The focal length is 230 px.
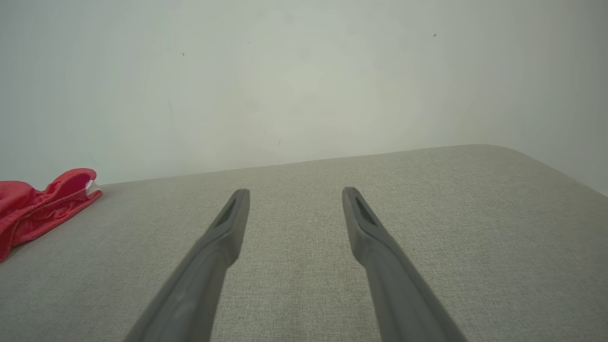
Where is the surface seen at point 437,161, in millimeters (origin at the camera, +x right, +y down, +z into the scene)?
(227, -48, 402)

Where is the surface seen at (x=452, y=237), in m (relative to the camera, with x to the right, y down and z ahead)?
(0.154, 0.050, 0.243)

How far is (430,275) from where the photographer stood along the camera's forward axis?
20.9 cm

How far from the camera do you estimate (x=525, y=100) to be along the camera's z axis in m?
0.551

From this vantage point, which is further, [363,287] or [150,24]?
[150,24]

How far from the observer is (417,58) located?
532 mm

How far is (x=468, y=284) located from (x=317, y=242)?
0.469 feet

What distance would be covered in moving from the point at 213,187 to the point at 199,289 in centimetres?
38.5

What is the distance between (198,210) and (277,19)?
454mm

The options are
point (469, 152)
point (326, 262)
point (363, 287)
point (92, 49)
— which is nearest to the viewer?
point (363, 287)

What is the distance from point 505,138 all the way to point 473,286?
1.929 feet

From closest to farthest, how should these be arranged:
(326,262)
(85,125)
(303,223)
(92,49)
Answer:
(326,262)
(303,223)
(92,49)
(85,125)

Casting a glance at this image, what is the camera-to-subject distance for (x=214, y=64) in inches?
22.34

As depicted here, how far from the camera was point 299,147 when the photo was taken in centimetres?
65.0

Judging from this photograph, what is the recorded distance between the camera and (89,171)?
1.437 feet

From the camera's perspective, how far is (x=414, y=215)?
27.8cm

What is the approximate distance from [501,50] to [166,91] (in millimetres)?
816

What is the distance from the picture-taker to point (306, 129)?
0.627m

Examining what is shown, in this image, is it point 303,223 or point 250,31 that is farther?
point 250,31

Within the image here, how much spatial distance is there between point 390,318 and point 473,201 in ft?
0.972

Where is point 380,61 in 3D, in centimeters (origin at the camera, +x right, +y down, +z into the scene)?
(17.4, -29.9, 54.0)

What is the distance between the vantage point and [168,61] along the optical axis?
57.0 cm

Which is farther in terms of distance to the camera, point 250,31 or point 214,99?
point 214,99
